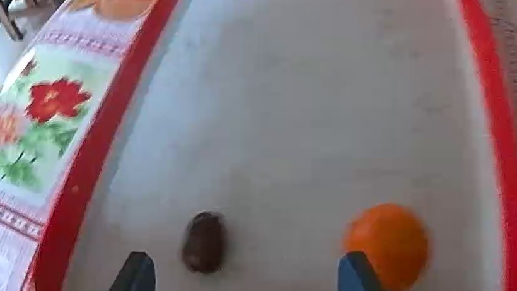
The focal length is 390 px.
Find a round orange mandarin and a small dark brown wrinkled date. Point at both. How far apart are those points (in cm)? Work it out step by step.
Round orange mandarin: at (389, 245), depth ≈ 13.9 cm
Small dark brown wrinkled date: at (205, 242), depth ≈ 15.7 cm
Difference across the image ≈ 7.2 cm
Depth difference = 15.7 − 13.9 = 1.8 cm
Total distance = √(difference across the image² + depth difference²) = √(7.2² + 1.8²) = 7.4 cm
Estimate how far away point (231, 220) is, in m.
0.18
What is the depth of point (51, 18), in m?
0.26
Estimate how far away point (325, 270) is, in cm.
16.4
